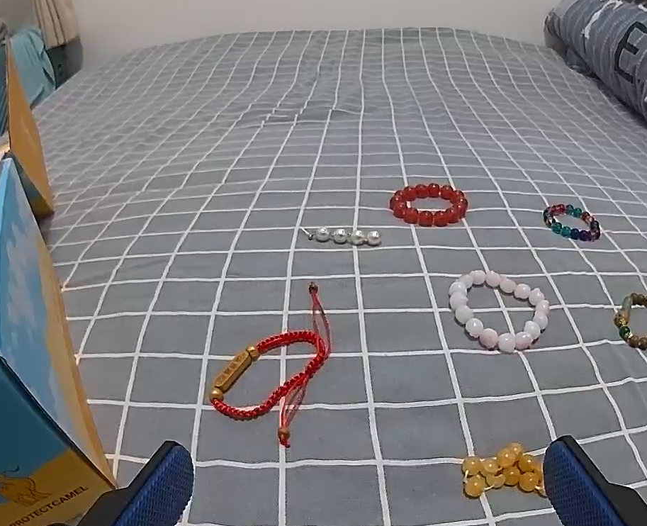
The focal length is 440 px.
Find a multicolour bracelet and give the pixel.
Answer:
[570, 222]

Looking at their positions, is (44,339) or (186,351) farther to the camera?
(186,351)

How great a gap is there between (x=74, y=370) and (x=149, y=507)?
20.4cm

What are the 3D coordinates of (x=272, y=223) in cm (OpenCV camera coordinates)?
(-4.6, -3.6, 38.8)

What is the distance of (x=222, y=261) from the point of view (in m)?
0.341

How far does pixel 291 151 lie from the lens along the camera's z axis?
0.545 meters

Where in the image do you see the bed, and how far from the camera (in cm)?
(370, 96), 76.5 cm

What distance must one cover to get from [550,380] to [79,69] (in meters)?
1.523

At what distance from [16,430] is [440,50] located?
1.115 metres

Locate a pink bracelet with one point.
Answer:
(499, 312)

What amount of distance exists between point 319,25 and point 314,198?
92.6 centimetres

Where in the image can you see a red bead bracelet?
[428, 205]

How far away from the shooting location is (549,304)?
0.933 ft

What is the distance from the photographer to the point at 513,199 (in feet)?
1.378

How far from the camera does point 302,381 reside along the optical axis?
0.242 meters

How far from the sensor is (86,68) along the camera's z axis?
1134mm

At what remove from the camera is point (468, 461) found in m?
0.192

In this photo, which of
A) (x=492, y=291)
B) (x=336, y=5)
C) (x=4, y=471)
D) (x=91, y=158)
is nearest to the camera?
(x=4, y=471)

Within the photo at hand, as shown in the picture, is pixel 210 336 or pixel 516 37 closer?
pixel 210 336

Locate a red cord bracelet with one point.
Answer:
[266,377]

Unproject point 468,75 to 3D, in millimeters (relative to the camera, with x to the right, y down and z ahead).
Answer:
(310, -431, 878)

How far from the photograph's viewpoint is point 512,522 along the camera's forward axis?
16.4 cm

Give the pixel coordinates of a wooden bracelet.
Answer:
(644, 319)
